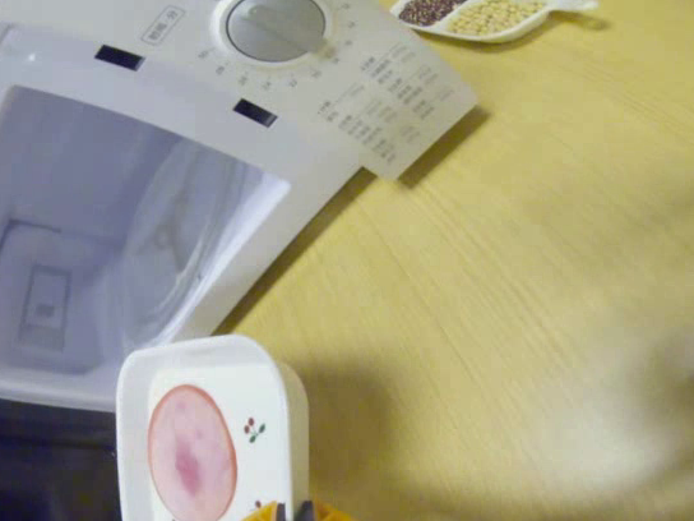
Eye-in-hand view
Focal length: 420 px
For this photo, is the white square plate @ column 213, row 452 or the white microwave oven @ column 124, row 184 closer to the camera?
The white square plate sits closer.
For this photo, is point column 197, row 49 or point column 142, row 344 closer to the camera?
Point column 197, row 49 sits closer.
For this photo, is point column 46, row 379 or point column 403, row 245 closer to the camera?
Point column 403, row 245 sits closer.
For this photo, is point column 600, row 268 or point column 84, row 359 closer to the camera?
Point column 600, row 268 sits closer.
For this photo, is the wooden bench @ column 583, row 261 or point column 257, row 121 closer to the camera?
The wooden bench @ column 583, row 261 sits closer.
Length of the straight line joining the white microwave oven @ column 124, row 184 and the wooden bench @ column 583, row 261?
They're about 0.505 meters apart.
